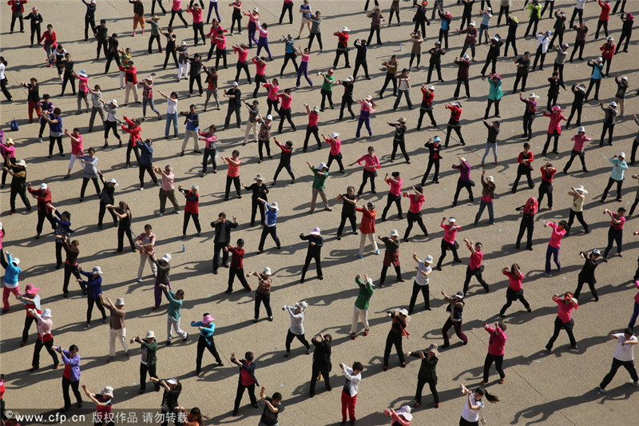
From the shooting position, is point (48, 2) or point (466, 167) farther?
point (48, 2)

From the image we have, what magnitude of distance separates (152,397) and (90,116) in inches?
505

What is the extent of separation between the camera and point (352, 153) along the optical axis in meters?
25.1

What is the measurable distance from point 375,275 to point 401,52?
13907mm

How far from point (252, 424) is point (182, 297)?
3.16 metres

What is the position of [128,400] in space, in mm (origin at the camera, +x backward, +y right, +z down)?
(-16234, -3933, 3859)

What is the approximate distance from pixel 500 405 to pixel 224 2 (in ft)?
77.7

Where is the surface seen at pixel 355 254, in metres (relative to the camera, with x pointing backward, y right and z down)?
(-20.88, 0.94, 1.10)

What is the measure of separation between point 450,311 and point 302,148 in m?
9.75

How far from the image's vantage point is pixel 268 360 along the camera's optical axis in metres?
17.3

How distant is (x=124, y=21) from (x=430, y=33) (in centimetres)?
1273

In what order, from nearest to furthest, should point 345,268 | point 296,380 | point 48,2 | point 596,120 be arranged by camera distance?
point 296,380, point 345,268, point 596,120, point 48,2

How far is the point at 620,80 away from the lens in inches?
1040

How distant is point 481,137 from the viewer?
26.3m

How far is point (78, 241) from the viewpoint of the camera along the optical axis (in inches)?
818

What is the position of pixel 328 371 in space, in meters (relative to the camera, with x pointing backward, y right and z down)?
(-16.22, 0.19, 3.26)

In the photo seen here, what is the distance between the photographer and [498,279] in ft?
65.8

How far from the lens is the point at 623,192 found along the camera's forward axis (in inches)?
939

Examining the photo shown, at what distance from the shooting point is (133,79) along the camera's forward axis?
2666 cm

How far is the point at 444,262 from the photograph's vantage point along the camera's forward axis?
20562 millimetres

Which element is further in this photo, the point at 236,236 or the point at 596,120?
the point at 596,120

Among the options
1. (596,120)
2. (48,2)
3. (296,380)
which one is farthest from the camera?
(48,2)

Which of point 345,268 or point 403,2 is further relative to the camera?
point 403,2
